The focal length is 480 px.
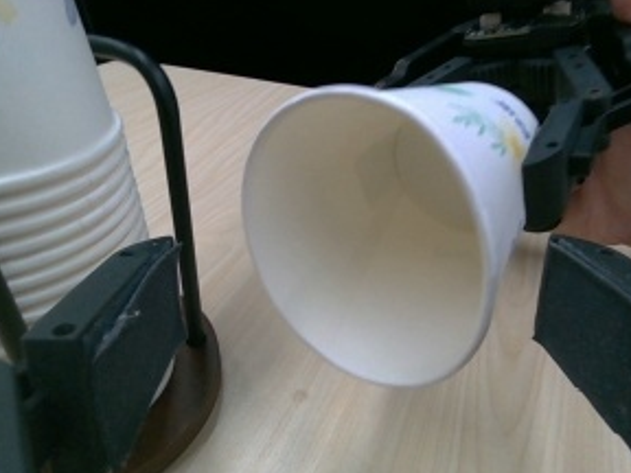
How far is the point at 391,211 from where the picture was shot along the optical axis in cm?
16.7

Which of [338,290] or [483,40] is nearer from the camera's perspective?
[338,290]

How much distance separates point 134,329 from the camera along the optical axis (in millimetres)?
74

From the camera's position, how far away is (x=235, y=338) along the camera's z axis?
22.2 centimetres

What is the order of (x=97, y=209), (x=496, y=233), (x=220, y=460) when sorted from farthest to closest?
1. (x=220, y=460)
2. (x=97, y=209)
3. (x=496, y=233)

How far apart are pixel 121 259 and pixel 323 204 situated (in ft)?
0.246

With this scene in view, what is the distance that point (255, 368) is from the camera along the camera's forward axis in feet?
0.683

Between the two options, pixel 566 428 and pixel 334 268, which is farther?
pixel 566 428

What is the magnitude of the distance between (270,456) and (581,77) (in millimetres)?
173

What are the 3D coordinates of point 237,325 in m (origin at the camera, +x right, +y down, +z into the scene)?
(-0.038, 0.043, 0.230)

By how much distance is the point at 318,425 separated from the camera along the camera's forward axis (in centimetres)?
18.6

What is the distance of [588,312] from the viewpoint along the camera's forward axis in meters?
0.075

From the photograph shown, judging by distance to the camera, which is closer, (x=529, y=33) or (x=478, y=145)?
(x=478, y=145)

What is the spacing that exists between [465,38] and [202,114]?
316 mm

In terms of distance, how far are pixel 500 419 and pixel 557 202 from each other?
103 mm

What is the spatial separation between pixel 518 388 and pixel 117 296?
189 millimetres

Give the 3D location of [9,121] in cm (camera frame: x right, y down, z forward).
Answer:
(-6.9, -2.6, 10.7)

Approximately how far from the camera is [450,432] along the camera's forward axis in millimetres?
187

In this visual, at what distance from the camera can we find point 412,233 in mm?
165

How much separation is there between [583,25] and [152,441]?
0.228 metres

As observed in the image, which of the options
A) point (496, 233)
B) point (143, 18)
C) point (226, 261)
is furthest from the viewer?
point (143, 18)

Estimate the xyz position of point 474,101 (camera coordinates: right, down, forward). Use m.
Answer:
(0.041, -0.035, 0.123)

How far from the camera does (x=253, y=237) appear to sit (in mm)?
131
